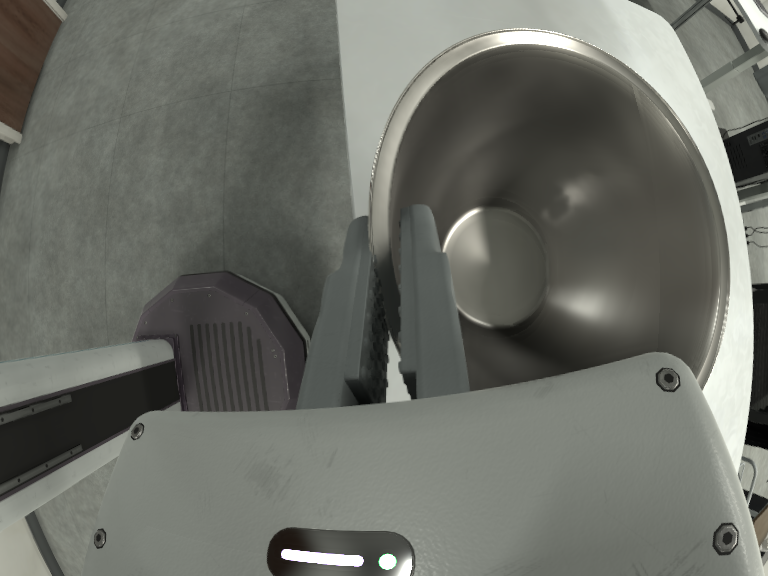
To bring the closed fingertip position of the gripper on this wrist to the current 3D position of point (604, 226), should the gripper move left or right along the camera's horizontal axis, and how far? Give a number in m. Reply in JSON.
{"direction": "right", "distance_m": 0.148}

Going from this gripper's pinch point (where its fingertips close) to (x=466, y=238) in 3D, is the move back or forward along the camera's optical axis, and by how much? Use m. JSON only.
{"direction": "forward", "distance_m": 0.094}

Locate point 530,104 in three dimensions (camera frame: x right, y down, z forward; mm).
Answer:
(84, -105, 170)

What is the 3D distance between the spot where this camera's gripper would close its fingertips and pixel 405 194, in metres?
0.035

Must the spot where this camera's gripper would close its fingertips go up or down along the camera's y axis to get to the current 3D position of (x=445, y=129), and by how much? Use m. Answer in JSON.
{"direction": "up", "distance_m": 0.052}

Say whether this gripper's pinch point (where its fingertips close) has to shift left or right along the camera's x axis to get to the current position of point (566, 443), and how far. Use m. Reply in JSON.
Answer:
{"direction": "right", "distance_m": 0.018}

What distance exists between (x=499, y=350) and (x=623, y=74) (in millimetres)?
182

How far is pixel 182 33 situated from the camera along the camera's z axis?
1056 mm

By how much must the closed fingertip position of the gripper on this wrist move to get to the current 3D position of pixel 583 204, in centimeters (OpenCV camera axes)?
(13.5, -2.8, 7.1)

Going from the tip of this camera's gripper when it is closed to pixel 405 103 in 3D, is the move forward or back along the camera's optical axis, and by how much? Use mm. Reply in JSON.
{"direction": "back", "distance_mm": 31}

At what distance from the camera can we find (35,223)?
95.2cm

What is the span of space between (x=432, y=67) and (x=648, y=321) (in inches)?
7.46

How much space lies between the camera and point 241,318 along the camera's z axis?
0.792m

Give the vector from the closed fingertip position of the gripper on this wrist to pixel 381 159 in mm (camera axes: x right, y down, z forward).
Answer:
(-6, -11, -34)

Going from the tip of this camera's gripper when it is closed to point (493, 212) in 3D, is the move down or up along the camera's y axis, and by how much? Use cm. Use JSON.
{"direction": "up", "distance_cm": 2.4}

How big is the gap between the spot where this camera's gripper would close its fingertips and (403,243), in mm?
43

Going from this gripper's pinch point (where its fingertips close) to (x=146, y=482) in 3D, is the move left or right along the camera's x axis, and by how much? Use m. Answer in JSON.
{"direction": "left", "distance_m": 0.047}

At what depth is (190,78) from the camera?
1.052m

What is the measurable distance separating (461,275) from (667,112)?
17.0 cm

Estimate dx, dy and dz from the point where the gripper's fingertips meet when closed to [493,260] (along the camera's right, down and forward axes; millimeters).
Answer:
(72, 11, 96)
